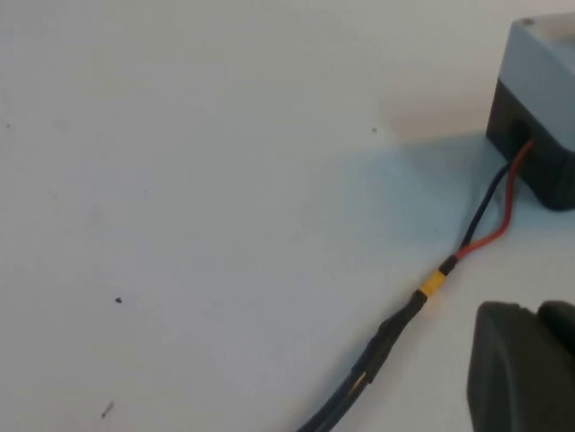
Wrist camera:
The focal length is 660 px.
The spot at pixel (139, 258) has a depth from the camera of 304 millimeters.
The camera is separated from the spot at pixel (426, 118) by 379 millimeters.
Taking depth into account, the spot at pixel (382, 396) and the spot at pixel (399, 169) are 137 millimeters apart.
